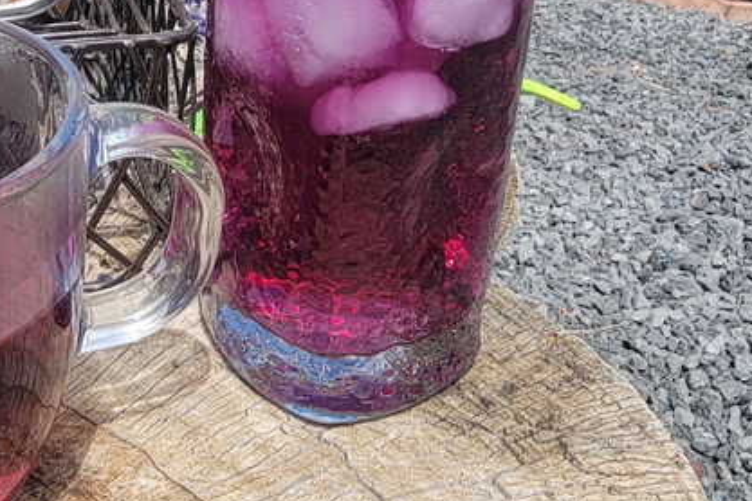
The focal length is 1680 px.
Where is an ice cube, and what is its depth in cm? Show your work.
Location: (381, 103)
Edge pixels: (311, 118), (449, 89)
Span in the image = sqrt((449 - 311)**2 + (118 - 89)**2) = 141 px
True span ~ 3.1 cm
Distance = focal length * true span / span in the image = 1680 * 3.1 / 141 = 36.9 cm
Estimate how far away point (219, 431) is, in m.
0.394
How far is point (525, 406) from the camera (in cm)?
40.5
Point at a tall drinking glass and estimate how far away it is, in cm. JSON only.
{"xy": [370, 51], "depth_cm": 36.9}
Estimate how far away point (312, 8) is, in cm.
37.0
